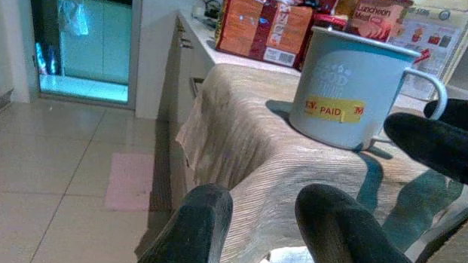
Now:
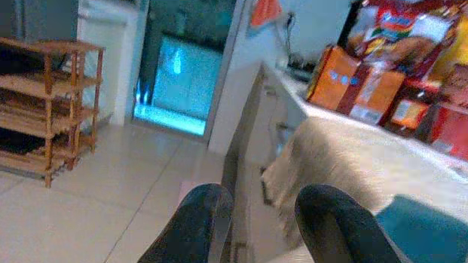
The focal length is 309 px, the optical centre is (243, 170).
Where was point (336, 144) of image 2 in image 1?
[240, 91]
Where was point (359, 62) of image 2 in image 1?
out of view
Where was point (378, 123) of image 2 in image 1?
[293, 66]
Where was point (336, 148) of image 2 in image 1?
[239, 96]
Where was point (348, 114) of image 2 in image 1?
[262, 59]
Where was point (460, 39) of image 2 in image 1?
out of view
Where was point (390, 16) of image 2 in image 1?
out of view
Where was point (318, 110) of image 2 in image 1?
[229, 57]
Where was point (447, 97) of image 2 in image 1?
[355, 29]
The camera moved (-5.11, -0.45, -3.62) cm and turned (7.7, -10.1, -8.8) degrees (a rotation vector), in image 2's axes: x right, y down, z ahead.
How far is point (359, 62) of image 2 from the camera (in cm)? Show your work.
Same point in image 1: out of view, so can't triangulate
Estimated depth: about 62.6 cm
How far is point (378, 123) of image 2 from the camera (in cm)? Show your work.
Same point in image 1: (293, 66)
Lens distortion: small
Corrected for the turn = (293, 66) rotated by (-7.7, 10.1, 8.8) degrees = (361, 120)
Disparity in x = 361 - 378 = -17 px
Pixels from centre = 361 - 243 = 118 px
Depth = (focal length * move right - pixels from centre * move ahead) / disparity = (309 * (-5.11) - 118 * (-3.62)) / (-17) = (-1578.99 - (-427.16)) / (-17) = -1151.83 / (-17) = 67.8 cm
